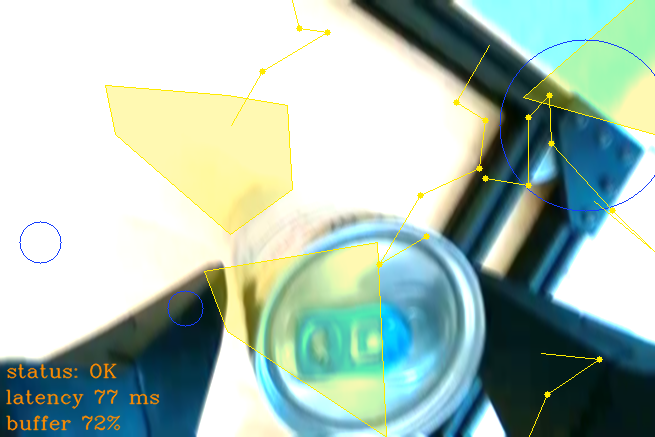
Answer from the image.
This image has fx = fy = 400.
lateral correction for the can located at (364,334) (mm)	4 right
